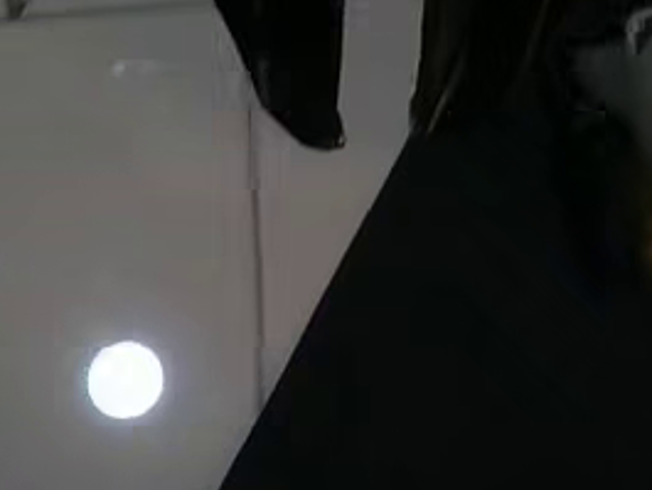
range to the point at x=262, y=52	88 mm.
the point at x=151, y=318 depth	595 mm.
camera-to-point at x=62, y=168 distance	614 mm.
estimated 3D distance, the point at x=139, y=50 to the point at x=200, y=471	266 mm.
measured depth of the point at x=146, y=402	589 mm.
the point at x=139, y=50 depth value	618 mm.
